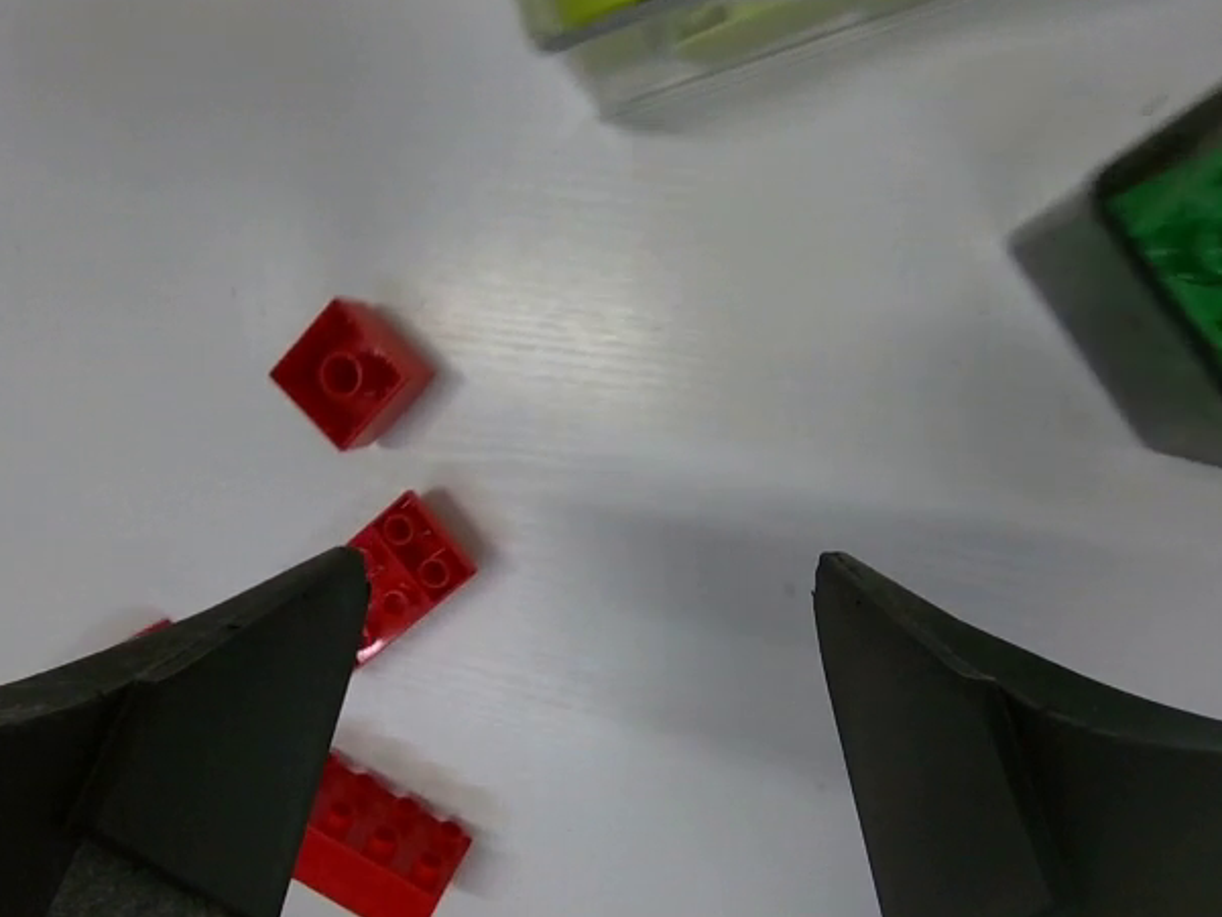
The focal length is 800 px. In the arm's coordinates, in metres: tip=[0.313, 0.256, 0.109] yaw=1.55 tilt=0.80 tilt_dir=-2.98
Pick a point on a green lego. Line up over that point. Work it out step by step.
Green lego: at (1184, 218)
Going straight down, the gripper lands at: (657, 504)
Gap right in the picture ≈ 0.114 m
Gap up in the picture ≈ 0.067 m
Picture right, in the arm's axes = (cos(yaw), sin(yaw)) = (cos(1.55), sin(1.55)) = (0.021, 1.000)
Picture up, in the arm's axes = (-sin(yaw), cos(yaw)) = (-1.000, 0.021)
Move = gap right · picture right + gap up · picture up = 0.114 · (0.021, 1.000) + 0.067 · (-1.000, 0.021) = (-0.065, 0.115) m
Goal = tip + move = (0.313, 0.256) + (-0.065, 0.115) = (0.248, 0.371) m
Length of the move = √((-0.065)² + 0.115²) = 0.132 m
Already lined up (within 0.02 m)? 0.132 ≥ 0.02, so no
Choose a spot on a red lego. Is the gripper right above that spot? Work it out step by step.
Red lego: at (352, 373)
Going straight down, the gripper lands at: (657, 504)
Gap right in the picture ≈ -0.087 m
Gap up in the picture ≈ 0.038 m
Picture right, in the arm's axes = (cos(yaw), sin(yaw)) = (cos(1.55), sin(1.55)) = (0.021, 1.000)
Picture up, in the arm's axes = (-sin(yaw), cos(yaw)) = (-1.000, 0.021)
Move = gap right · picture right + gap up · picture up = -0.087 · (0.021, 1.000) + 0.038 · (-1.000, 0.021) = (-0.040, -0.086) m
Goal = tip + move = (0.313, 0.256) + (-0.040, -0.086) = (0.273, 0.170) m
Length of the move = √((-0.040)² + (-0.086)²) = 0.095 m
Lined up (within 0.02 m)? 0.095 ≥ 0.02, so no
